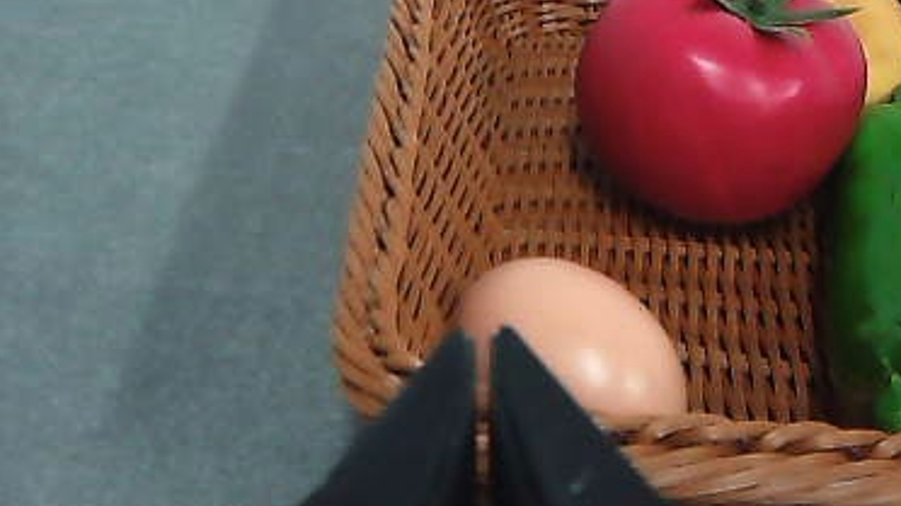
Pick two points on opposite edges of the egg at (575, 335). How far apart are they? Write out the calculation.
Actual size ~ 4.9 cm
Opposite edges: (458, 320), (674, 349)
Apparent size = sqrt((674 - 458)**2 + (349 - 320)**2) = 218 px
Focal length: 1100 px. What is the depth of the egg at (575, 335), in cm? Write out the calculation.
Distance from the camera = focal length * actual size / apparent size = 1100 * 4.9 / 218 = 24.7 cm
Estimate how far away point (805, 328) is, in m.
0.300
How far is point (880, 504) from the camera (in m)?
0.194
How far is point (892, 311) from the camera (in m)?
0.274
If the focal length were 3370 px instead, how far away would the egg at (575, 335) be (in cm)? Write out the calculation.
Distance from the camera = focal length * actual size / apparent size = 3370 * 4.9 / 218 = 75.7 cm
